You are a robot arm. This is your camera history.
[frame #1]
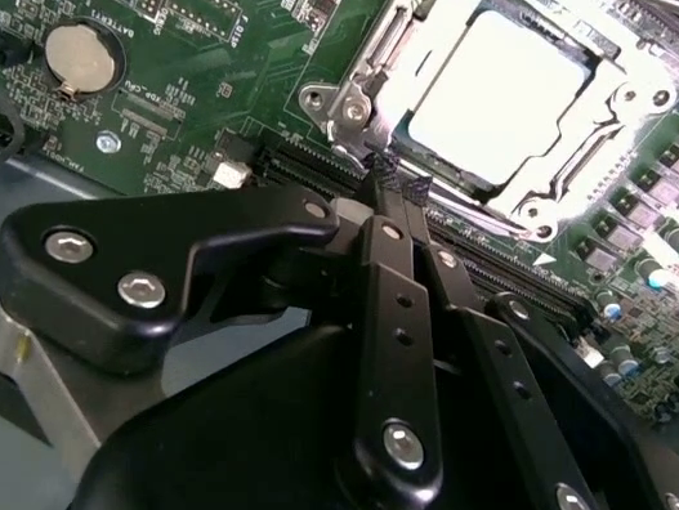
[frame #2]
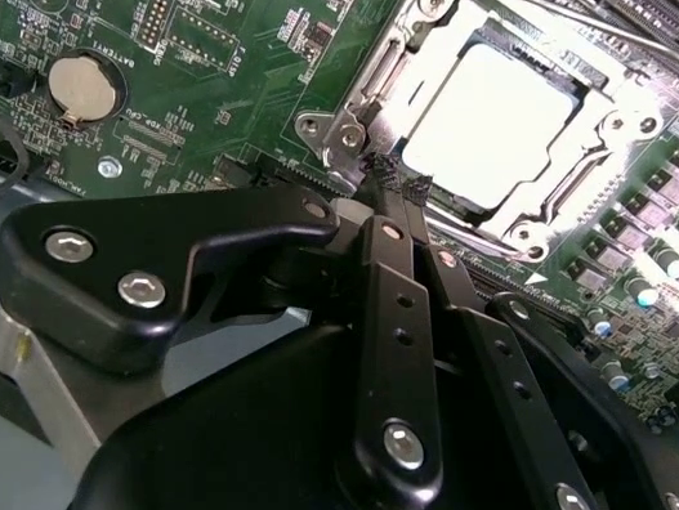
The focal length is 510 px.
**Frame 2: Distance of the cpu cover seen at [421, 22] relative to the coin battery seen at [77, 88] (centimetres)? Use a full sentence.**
Taking depth into account, the coin battery seen at [77, 88] and the cpu cover seen at [421, 22] are 10.4 cm apart.

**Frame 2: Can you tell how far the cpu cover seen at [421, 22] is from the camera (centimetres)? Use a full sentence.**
The distance between the lens and the cpu cover seen at [421, 22] is 14.1 cm.

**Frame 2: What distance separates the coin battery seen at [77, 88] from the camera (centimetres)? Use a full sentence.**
The coin battery seen at [77, 88] appears at a camera distance of 15.3 cm.

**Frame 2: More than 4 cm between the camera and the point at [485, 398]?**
yep

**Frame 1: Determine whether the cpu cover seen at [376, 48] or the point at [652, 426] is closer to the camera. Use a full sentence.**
Comparing how far the cpu cover seen at [376, 48] and the point at [652, 426] are from the camera, the nearer is the cpu cover seen at [376, 48].

